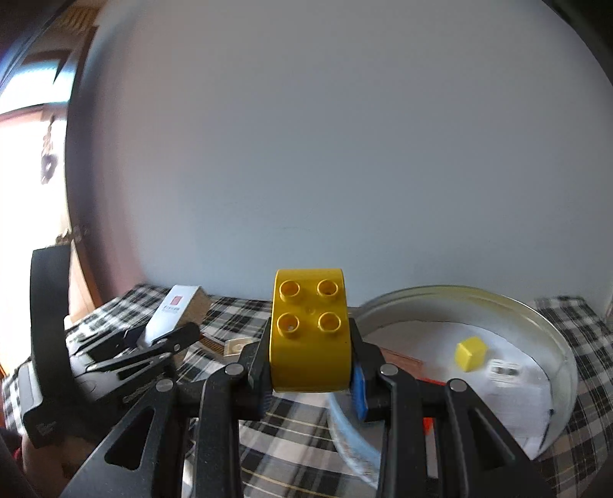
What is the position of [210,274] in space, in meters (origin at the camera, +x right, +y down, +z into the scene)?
(-0.212, 0.023, 0.475)

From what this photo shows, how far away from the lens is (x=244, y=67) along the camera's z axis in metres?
0.292

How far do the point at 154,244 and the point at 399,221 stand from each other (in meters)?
0.569

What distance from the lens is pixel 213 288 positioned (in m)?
0.484

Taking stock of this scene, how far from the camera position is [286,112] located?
311 mm

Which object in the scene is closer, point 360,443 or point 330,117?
point 360,443

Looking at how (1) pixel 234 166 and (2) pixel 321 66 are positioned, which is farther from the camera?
(1) pixel 234 166

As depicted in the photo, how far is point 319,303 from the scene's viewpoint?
0.099 meters

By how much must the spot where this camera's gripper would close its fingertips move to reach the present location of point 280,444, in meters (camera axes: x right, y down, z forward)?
(-0.027, 0.126, 0.036)

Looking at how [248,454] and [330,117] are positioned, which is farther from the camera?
[330,117]

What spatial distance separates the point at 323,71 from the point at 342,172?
0.168m

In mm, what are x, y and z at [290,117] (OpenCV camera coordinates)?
(-29, -226, 313)

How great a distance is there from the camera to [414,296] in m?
0.280

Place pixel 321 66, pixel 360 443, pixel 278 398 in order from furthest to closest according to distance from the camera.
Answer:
pixel 321 66, pixel 278 398, pixel 360 443

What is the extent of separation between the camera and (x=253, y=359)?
8.7 cm

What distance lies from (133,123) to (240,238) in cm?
48.2

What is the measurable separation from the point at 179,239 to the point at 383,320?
454 mm

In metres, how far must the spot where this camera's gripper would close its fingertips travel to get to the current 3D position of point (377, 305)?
0.163

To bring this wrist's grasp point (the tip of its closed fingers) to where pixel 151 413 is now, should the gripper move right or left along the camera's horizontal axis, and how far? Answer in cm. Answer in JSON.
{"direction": "left", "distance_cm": 5.2}

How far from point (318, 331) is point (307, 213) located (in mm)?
294

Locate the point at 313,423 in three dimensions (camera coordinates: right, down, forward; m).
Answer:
(0.004, 0.152, 0.186)

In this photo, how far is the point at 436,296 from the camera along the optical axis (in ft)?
0.902

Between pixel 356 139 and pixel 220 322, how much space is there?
0.360m

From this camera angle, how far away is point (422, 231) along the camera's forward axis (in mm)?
317

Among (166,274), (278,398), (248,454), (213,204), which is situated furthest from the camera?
(166,274)

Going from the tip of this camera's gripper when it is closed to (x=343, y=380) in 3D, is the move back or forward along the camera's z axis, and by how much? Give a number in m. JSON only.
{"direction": "back", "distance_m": 0.044}

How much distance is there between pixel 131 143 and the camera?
1.447 ft
